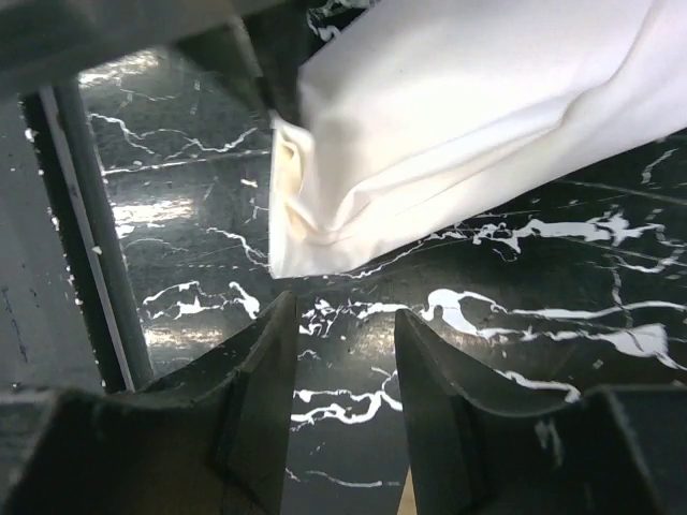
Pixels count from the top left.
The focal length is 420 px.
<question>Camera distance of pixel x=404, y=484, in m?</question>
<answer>Somewhere near 0.221 metres.</answer>
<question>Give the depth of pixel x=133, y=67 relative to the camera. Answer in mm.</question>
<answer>Depth: 202 millimetres.</answer>
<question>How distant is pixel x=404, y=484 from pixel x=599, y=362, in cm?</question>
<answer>Around 11.7 centimetres, point to point.</answer>
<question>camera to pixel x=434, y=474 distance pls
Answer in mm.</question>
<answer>About 78 millimetres from the camera.</answer>
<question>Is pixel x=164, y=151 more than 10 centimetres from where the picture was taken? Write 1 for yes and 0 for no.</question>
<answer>1</answer>
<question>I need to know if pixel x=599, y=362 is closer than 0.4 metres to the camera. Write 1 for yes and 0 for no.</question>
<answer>1</answer>
